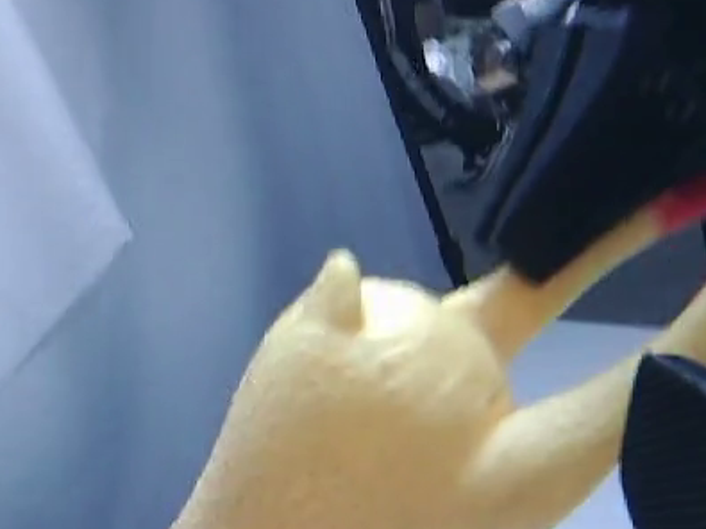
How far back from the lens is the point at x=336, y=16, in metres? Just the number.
1.08
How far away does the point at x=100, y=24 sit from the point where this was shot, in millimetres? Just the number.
824
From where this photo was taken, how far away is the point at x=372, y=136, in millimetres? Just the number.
1138
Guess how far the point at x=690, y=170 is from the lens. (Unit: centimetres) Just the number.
23
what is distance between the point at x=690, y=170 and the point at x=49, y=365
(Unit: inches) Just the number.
28
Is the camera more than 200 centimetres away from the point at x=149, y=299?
no
